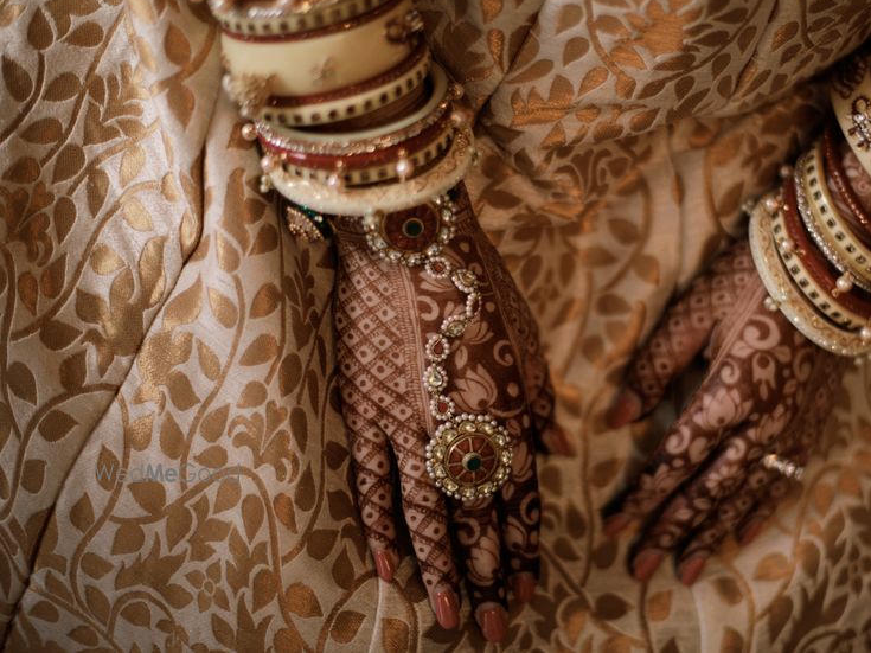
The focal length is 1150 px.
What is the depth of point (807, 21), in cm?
47.7
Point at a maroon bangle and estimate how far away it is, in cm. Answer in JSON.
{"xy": [362, 157], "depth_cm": 42.2}
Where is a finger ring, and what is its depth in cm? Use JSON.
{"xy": [469, 456], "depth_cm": 46.3}
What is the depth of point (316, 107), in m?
0.413
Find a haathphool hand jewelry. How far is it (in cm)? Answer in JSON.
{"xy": [456, 435], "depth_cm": 46.3}
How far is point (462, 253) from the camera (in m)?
0.475
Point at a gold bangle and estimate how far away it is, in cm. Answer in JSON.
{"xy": [384, 191], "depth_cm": 42.6}
